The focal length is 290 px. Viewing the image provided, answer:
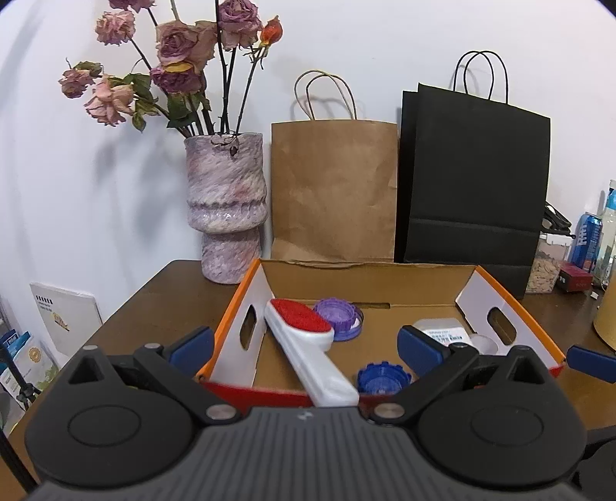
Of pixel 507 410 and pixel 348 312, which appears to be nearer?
pixel 507 410

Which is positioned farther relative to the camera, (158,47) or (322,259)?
(322,259)

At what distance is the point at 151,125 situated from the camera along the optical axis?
0.474 m

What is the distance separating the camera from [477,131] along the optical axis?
335 millimetres

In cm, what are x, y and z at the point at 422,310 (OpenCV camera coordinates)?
(17.0, 7.7, 39.1)

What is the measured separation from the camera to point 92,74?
0.982 ft

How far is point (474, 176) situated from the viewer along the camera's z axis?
0.357 m

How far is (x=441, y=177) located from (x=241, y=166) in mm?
285

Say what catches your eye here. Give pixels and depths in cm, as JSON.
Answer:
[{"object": "black bag", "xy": [476, 185], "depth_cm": 36.1}, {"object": "table", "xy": [166, 293], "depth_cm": 42.4}, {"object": "white brush", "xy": [308, 347], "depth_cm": 22.4}, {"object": "box", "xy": [246, 395], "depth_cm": 18.0}, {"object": "blue cap", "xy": [383, 378], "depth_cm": 24.1}, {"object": "brown bag", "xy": [333, 189], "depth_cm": 42.9}]

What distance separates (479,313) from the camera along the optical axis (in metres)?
0.334

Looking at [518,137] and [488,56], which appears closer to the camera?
[518,137]

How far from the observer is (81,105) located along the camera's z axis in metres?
0.456

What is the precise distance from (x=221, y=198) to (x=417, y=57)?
0.410 meters

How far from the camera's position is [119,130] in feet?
1.572

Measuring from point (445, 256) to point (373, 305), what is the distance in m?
0.135

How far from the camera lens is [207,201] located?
388 millimetres

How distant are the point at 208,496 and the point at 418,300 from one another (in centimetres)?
40.9

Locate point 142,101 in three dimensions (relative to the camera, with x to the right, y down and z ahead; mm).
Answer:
(-232, -220, 315)
